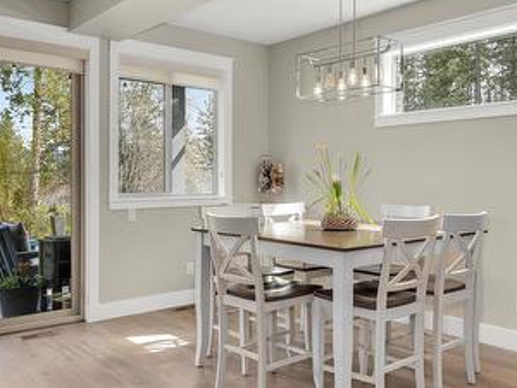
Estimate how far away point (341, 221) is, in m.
3.314
